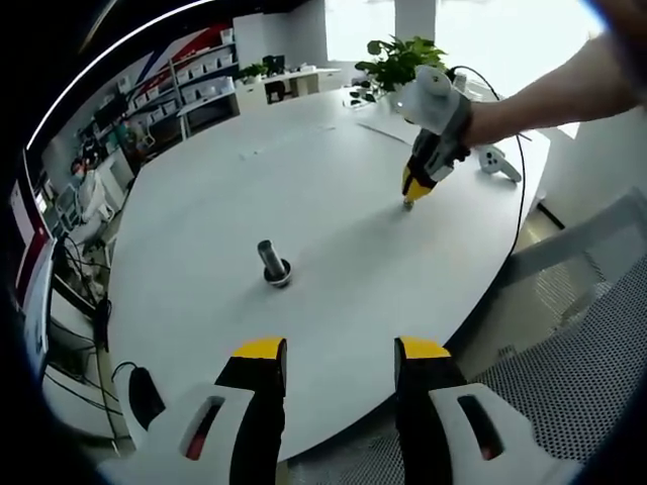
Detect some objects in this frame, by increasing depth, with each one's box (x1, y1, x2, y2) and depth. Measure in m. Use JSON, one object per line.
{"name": "metal cylinder", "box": [258, 239, 286, 280], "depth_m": 0.241}
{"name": "white desk", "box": [109, 90, 522, 460], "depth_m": 0.341}
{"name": "white game controller", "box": [476, 146, 522, 183], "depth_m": 0.409}
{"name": "green potted plant", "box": [240, 63, 268, 84], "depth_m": 2.253}

